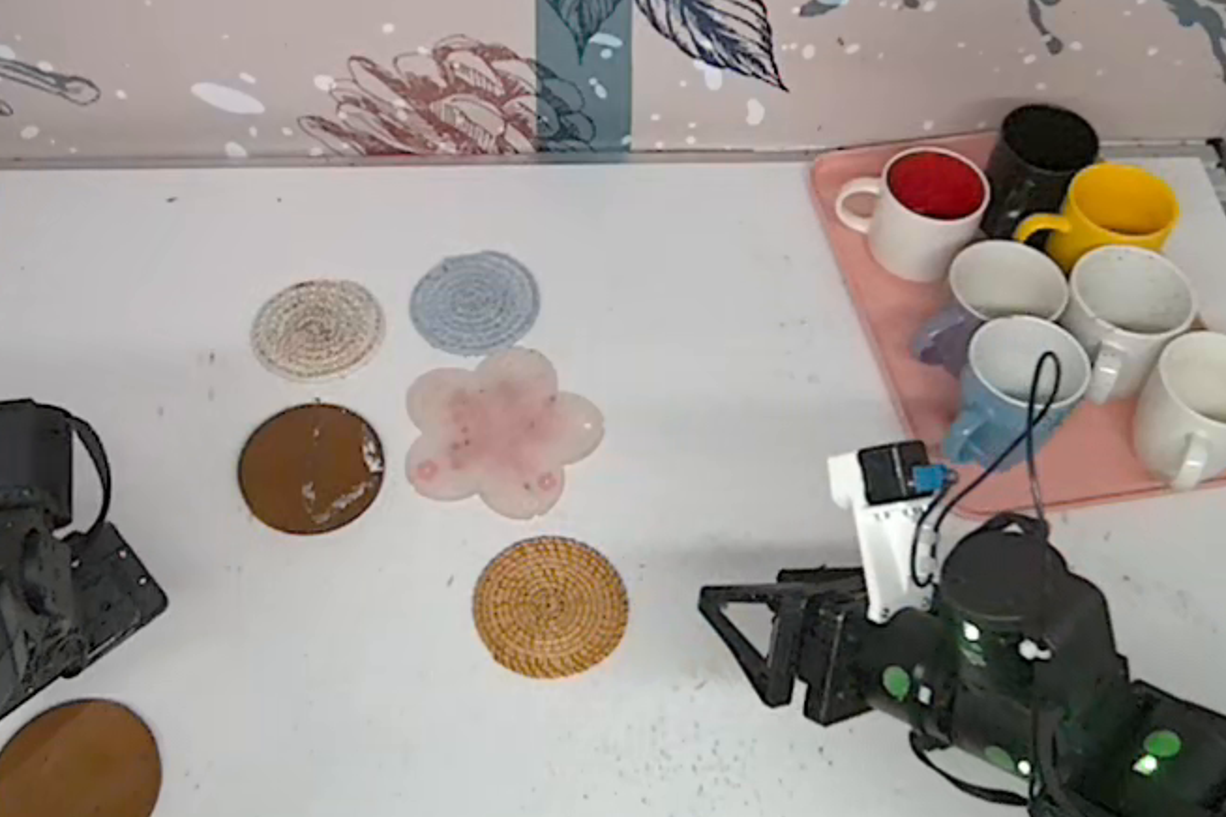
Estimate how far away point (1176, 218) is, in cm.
106.8
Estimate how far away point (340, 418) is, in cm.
104.8
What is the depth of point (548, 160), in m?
1.277
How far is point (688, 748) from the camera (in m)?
0.891
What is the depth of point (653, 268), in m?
1.154
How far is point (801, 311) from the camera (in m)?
1.125
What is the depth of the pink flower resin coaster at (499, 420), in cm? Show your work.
Physical size ≈ 14.8 cm
Edge pixels: (407, 397), (591, 443)
Size in the image = √((591 − 407)² + (443 − 397)²) = 190 px
Focal length ≈ 1360 px
Distance = focal length × physical size / size in the image = 1360 × 14.8 / 190 = 105.9 cm
